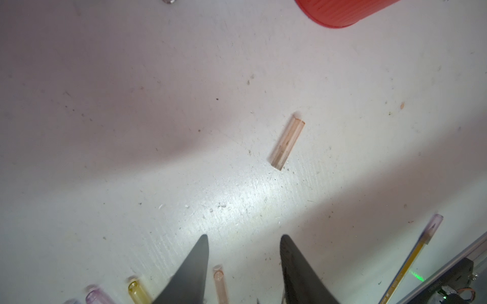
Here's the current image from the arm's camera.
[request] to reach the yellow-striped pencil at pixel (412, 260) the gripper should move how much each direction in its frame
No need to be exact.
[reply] Looks like 27 centimetres to the right, 19 centimetres down and 11 centimetres forward.
